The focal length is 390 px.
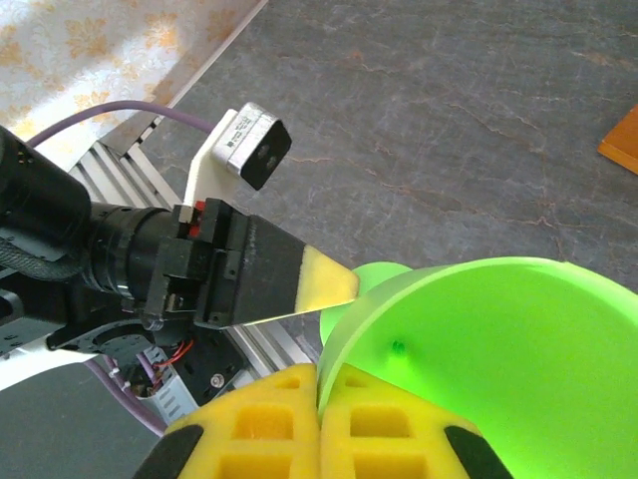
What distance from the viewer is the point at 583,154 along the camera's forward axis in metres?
0.339

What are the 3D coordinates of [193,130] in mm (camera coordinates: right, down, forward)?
(-170, -139, 510)

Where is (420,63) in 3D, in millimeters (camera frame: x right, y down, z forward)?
(105, -186, 418)

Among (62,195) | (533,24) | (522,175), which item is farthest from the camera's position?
(533,24)

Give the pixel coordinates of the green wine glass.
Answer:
(478, 339)

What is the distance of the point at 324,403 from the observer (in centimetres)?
7.1

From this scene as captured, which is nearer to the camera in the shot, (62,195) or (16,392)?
(62,195)

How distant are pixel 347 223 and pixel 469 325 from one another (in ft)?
0.923

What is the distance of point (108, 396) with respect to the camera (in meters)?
0.457

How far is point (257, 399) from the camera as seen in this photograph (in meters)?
0.073

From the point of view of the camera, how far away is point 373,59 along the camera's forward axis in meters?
0.440

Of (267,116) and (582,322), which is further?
(267,116)

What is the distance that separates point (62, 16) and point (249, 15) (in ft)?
0.736

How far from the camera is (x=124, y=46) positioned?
513 mm

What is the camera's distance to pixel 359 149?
41.7 centimetres

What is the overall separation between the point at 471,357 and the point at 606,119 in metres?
0.325

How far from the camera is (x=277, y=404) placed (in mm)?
72

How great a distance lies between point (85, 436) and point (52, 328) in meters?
0.285
